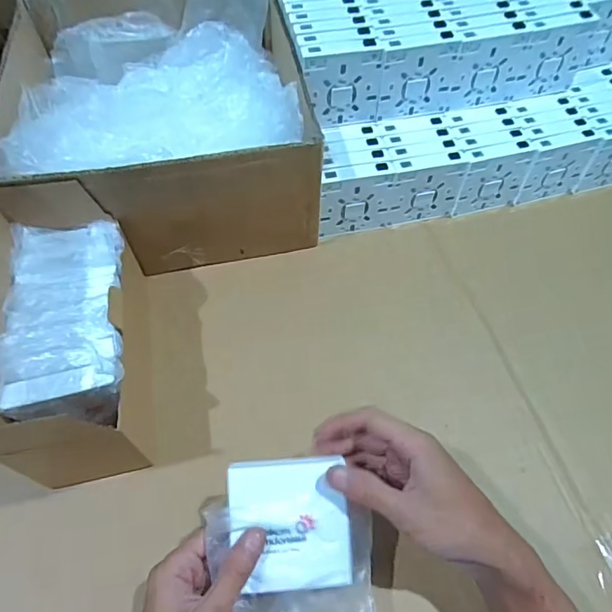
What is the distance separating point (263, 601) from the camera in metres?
0.329

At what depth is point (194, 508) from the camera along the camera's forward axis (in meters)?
0.414

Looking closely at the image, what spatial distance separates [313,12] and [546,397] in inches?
18.93

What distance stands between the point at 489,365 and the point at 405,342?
0.090 meters

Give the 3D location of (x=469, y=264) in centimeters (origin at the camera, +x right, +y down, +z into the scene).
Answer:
(20.3, -5.1, 58.6)

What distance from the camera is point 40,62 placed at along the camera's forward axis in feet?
1.937

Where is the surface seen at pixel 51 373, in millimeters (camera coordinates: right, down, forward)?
(-197, 53, 374)

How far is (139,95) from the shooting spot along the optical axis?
588 mm

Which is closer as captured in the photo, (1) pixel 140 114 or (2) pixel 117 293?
(2) pixel 117 293

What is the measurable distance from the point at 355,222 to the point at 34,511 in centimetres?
44.0

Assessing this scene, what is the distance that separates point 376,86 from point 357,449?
1.292 ft

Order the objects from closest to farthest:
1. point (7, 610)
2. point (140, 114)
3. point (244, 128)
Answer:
point (7, 610) < point (244, 128) < point (140, 114)

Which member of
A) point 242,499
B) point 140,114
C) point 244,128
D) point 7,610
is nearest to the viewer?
point 242,499

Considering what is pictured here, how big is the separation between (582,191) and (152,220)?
55.0 cm

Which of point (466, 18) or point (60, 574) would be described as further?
point (466, 18)

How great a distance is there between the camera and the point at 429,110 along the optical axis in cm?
57.5

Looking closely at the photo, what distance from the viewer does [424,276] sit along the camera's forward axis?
56.4 cm

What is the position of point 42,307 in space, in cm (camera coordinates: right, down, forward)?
(-22.2, 0.1, 40.7)

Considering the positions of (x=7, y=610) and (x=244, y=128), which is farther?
(x=244, y=128)

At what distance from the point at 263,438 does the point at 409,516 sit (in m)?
0.184

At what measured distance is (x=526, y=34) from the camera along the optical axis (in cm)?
52.5

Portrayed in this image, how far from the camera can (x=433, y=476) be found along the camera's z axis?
1.043ft

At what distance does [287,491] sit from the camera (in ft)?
1.118
